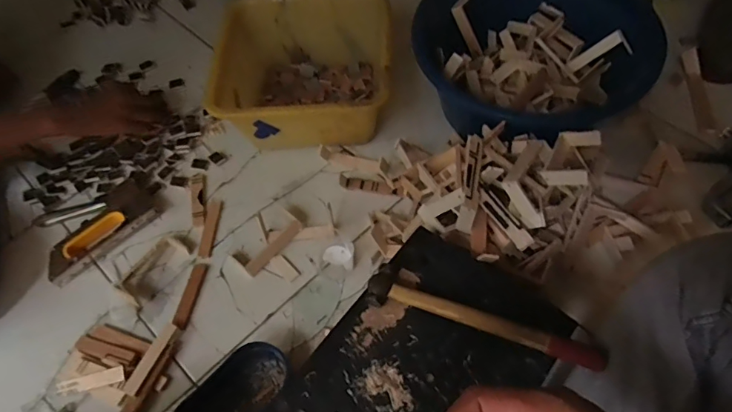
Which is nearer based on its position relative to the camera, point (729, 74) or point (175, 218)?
point (175, 218)

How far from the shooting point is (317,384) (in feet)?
1.53

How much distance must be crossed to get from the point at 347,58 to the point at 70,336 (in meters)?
0.62

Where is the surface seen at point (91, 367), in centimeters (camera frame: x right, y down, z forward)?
(-35.4, 21.1, 62.5)

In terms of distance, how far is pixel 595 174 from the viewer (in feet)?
2.21

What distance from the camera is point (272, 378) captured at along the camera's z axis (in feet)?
1.95

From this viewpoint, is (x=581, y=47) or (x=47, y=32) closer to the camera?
(x=581, y=47)

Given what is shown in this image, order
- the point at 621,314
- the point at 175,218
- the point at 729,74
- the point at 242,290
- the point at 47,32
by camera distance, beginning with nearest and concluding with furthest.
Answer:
the point at 621,314 < the point at 242,290 < the point at 175,218 < the point at 729,74 < the point at 47,32

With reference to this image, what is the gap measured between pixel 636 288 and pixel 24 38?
1119 mm

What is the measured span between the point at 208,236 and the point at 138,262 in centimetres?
10.1

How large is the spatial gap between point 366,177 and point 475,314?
1.125 feet

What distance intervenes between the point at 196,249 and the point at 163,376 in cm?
18.6

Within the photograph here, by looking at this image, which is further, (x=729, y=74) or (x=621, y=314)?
(x=729, y=74)

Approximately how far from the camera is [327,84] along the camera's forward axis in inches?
33.49

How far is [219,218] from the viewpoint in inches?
29.35

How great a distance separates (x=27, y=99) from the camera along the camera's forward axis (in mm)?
872

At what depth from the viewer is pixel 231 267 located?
69.3 cm

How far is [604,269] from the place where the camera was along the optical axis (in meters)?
0.64

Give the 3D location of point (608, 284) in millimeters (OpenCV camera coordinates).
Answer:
(335, 109, 636)

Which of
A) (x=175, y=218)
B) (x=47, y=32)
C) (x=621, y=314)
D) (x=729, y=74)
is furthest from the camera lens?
(x=47, y=32)

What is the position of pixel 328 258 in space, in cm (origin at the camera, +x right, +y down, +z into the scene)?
(-5.2, 7.8, 68.4)

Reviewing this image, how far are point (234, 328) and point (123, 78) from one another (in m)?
0.55

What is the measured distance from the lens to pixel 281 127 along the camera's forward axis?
2.427ft
